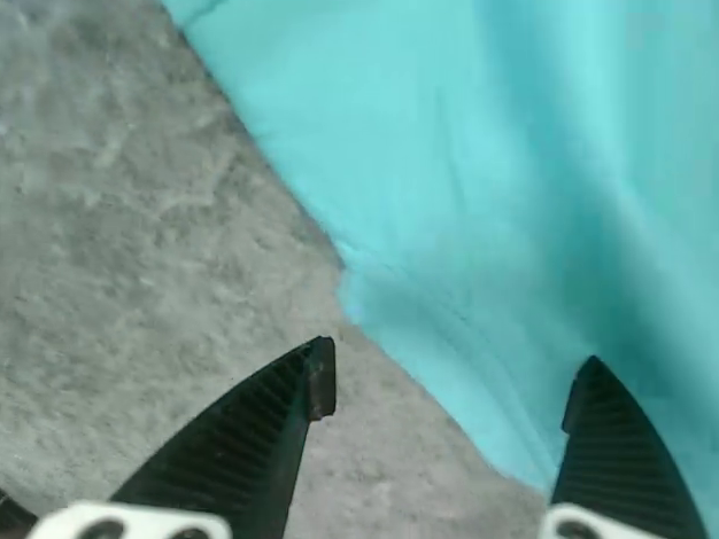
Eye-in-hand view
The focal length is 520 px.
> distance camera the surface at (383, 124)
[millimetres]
120
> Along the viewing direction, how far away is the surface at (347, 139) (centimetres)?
12.1
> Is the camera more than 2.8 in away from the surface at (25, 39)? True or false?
true
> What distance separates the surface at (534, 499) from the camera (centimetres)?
20.0
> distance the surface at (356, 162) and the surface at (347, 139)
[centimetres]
0.6
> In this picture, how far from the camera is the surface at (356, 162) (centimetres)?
12.0
